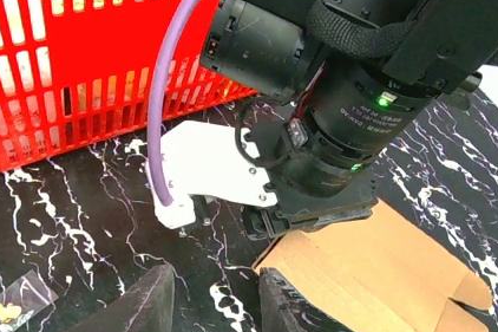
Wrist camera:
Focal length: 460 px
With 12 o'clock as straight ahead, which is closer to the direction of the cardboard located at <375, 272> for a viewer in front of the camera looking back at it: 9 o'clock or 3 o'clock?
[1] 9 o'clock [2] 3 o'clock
1
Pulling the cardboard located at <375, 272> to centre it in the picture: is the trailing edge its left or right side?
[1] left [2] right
2
